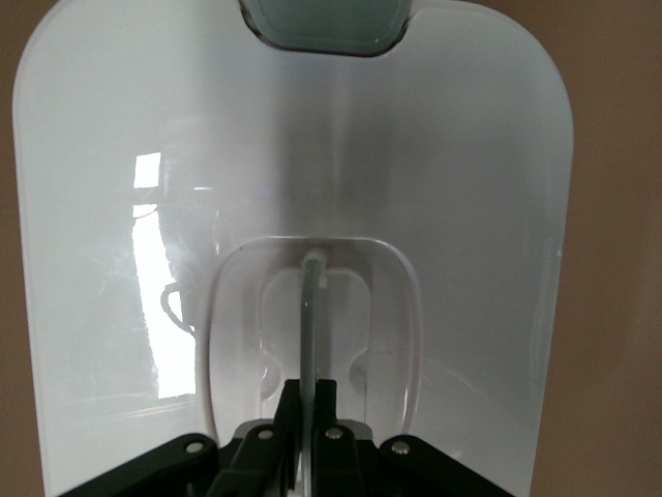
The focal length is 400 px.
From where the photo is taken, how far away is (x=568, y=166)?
0.215 metres

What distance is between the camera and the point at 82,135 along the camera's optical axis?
0.178m

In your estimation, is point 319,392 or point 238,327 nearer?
point 319,392

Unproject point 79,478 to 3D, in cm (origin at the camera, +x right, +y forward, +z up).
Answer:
(-13.6, 21.3, -12.1)

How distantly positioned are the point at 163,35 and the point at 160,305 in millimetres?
124

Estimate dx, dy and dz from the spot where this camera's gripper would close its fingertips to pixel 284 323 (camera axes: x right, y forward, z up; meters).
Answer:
(-0.015, 0.039, 0.027)

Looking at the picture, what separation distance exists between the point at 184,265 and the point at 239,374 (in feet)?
0.205

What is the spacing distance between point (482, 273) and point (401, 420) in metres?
0.095

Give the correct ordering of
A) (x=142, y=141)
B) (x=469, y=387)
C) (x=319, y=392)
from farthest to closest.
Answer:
(x=469, y=387) → (x=142, y=141) → (x=319, y=392)

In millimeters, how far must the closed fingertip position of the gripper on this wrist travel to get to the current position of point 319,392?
20

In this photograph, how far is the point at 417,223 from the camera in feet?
0.676

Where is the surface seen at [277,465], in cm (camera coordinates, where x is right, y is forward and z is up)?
(-1.5, 10.6, -5.6)

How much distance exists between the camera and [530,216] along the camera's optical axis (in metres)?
0.216

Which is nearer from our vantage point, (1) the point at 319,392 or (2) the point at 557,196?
(1) the point at 319,392

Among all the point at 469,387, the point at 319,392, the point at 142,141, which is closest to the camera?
the point at 319,392

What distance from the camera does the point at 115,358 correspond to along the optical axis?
7.93 inches

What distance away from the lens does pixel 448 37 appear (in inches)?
7.46

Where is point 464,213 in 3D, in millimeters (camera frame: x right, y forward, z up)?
(68, 209, 20)

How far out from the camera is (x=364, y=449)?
117 mm

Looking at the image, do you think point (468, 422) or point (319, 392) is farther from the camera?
point (468, 422)

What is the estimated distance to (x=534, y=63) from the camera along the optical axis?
0.200m

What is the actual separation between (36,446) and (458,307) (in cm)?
23.3

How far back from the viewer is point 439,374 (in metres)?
0.228

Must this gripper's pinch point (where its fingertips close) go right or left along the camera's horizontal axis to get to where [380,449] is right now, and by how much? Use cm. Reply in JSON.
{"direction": "right", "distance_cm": 2.3}

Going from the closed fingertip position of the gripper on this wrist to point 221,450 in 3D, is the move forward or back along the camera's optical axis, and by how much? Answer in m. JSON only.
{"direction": "back", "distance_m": 0.047}

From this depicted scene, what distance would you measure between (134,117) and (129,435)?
0.161m
